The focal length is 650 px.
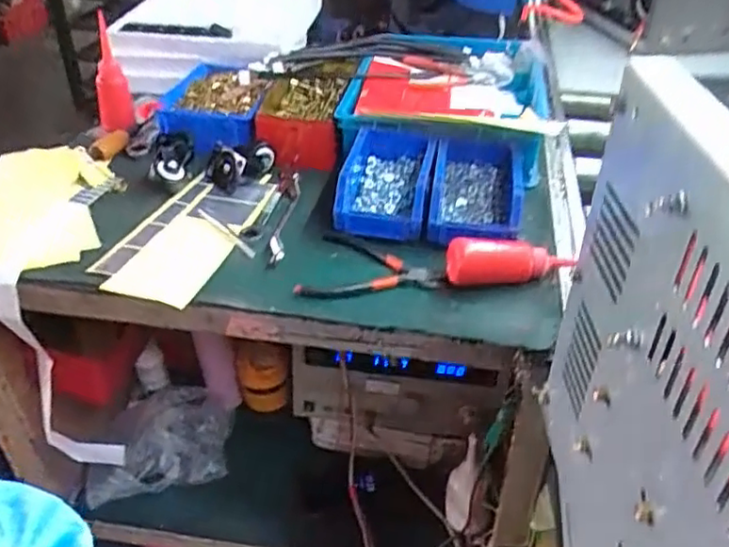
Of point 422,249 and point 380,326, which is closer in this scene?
point 380,326

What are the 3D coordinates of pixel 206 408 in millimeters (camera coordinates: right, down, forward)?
(-256, 219, 1048)

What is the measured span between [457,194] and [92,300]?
437mm

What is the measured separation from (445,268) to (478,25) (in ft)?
2.502

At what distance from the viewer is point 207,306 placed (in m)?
0.659

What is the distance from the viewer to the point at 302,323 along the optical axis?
64.7 centimetres

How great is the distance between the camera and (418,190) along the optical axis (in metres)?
0.749

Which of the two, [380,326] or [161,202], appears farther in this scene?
[161,202]

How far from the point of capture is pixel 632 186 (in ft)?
1.242

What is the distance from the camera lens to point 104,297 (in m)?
0.672

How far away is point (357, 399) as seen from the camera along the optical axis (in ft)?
3.306

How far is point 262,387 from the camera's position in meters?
1.054

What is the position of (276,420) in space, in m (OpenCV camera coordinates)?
(-0.154, 0.256, 1.131)

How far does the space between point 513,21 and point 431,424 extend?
715 millimetres

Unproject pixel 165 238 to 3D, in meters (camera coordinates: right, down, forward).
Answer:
(-0.240, -0.043, 0.778)

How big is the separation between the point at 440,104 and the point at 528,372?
474 millimetres

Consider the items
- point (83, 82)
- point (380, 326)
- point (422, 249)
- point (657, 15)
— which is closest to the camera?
point (380, 326)

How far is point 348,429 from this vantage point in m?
1.038

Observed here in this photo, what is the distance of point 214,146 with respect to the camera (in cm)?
85.2

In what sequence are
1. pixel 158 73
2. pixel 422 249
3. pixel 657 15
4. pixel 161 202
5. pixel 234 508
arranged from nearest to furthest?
pixel 422 249 → pixel 161 202 → pixel 234 508 → pixel 158 73 → pixel 657 15

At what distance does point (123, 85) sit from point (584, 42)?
85.4 centimetres

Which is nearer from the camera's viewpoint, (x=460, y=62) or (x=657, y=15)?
(x=460, y=62)

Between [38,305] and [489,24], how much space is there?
3.189 feet
